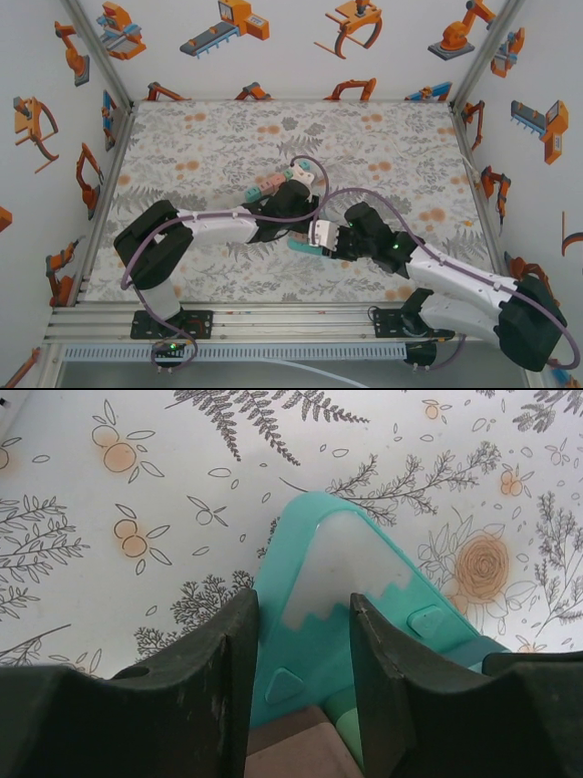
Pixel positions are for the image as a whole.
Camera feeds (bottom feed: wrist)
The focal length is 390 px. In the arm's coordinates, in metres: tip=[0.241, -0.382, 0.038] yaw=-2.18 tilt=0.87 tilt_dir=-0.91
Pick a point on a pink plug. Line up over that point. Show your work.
Pink plug: at (303, 750)
Spot straight below the gripper: (301, 599)
Gap right in the picture: about -0.005 m
Gap up in the picture: about -0.049 m
Picture right, in the arm's axes = (cos(yaw), sin(yaw)) = (cos(-2.18), sin(-2.18)) = (-0.572, -0.820)
Picture up, in the arm's axes = (-sin(yaw), cos(yaw)) = (0.820, -0.572)
Move = gap right * picture right + gap up * picture up = -0.005 * (-0.572, -0.820) + (-0.049) * (0.820, -0.572) = (-0.037, 0.032) m
Goal = tip + move = (0.241, -0.382) + (-0.037, 0.032) = (0.204, -0.350) m
Length of the move = sqrt((-0.037)^2 + 0.032^2) = 0.049 m
Lined up to begin with (within 0.02 m)? 0.049 >= 0.02, so no
